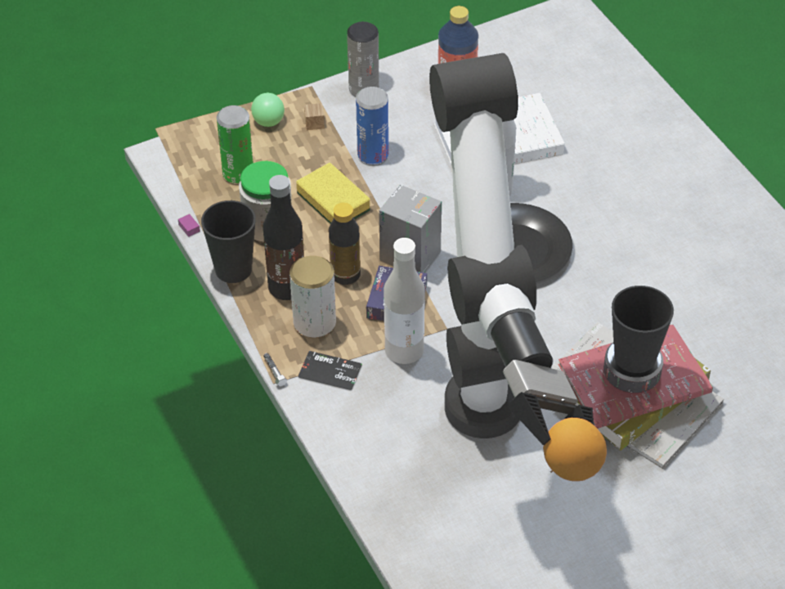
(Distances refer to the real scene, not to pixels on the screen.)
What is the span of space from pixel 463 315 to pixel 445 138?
2.467ft

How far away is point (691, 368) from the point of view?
8.698 feet

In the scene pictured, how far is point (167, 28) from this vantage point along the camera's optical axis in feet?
14.30

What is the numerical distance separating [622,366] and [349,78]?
0.80 m

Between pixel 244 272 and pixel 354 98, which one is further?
pixel 354 98

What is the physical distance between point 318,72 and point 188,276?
0.70m

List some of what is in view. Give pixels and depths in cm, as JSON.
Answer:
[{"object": "can", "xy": [234, 141], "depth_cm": 290.2}, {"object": "cup", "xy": [639, 326], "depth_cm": 261.8}]

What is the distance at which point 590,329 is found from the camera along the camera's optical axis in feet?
9.04

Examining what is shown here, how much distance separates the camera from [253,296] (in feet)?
9.24

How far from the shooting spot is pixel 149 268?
3840 mm

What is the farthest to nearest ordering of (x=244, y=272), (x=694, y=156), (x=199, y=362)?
(x=199, y=362), (x=694, y=156), (x=244, y=272)

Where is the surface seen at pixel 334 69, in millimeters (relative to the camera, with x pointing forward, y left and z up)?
(4258, 137, 534)

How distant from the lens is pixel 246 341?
108.54 inches

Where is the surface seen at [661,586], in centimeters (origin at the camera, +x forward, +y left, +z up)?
(246.4, -36.9, -40.1)

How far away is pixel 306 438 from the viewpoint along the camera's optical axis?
263.5cm

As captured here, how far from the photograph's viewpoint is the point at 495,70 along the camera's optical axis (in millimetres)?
2305

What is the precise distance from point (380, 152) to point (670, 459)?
0.74 m

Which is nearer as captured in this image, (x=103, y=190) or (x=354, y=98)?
(x=354, y=98)
